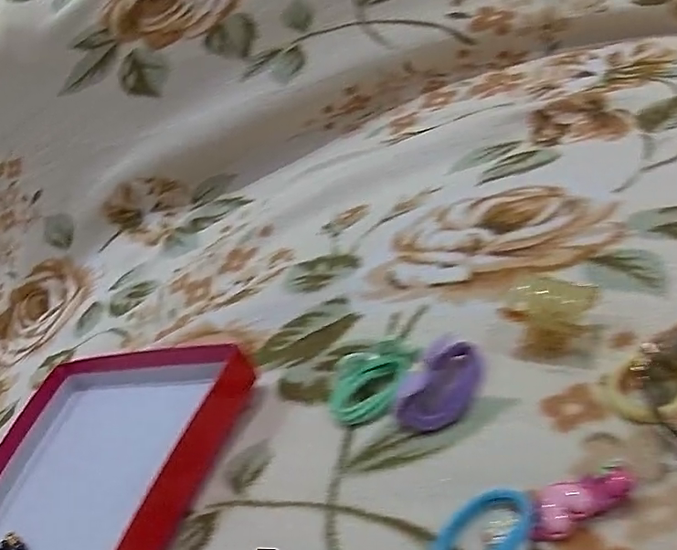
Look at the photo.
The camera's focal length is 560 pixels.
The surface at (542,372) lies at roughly 24.2 cm from the camera.
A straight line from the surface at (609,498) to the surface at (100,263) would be 58.8 cm long.
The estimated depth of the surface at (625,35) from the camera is 46.2 cm.
